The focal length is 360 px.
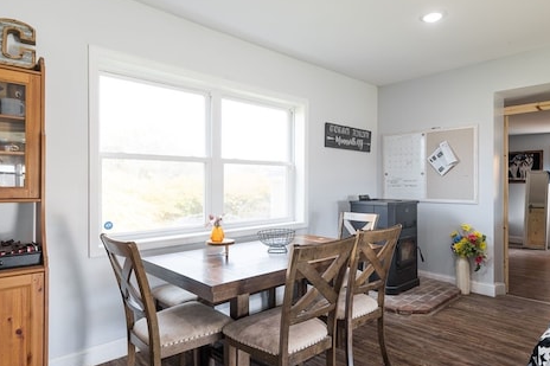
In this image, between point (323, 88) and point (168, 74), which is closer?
point (168, 74)

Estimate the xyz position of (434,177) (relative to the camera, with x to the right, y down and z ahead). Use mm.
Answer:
(1950, -74, 4224)

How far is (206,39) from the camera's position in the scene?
3.08m

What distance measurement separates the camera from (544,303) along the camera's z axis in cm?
351

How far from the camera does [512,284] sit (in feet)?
13.9

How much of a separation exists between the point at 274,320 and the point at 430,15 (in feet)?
8.27

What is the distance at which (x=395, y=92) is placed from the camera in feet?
15.2

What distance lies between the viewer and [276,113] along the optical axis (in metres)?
3.86

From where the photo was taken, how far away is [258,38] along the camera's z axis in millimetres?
3276

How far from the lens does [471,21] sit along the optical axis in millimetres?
2797

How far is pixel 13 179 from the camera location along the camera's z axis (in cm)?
198

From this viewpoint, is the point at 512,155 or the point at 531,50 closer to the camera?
the point at 531,50

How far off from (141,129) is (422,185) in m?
3.27

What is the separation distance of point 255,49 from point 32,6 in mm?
1747

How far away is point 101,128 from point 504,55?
12.6 feet

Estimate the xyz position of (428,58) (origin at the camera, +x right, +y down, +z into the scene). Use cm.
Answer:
(163, -132, 367)

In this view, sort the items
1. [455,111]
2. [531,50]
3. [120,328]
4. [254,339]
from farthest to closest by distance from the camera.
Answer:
[455,111]
[531,50]
[120,328]
[254,339]

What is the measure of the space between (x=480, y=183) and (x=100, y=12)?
3894mm

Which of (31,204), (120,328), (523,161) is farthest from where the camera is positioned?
(523,161)

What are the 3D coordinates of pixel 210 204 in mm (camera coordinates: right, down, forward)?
(-558, 186, 3180)

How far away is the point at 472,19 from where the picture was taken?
2755 millimetres

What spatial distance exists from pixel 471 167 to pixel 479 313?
61.5 inches
